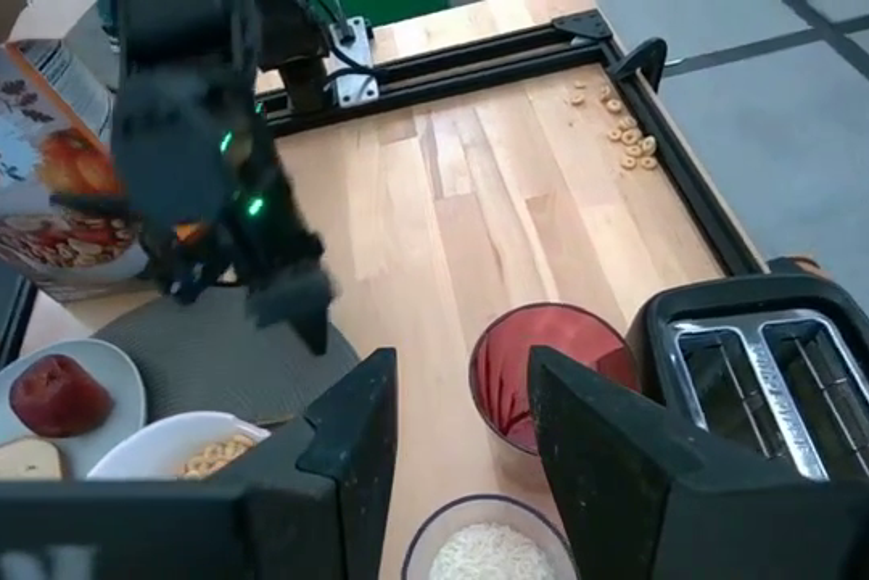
Vertical offset of the red apple w.r.t. gripper axis, end-effector frame. [cm] Digits only. Positive means down.
+18.6
In 3D, how far are the fingertips from the red cup? [cm] Digits only.
21.9
How should I move, left or right, to get my gripper in line with the red apple?
left
In gripper-forward terms, how far away is the red apple from the tips? [cm] Digits only.
27.1
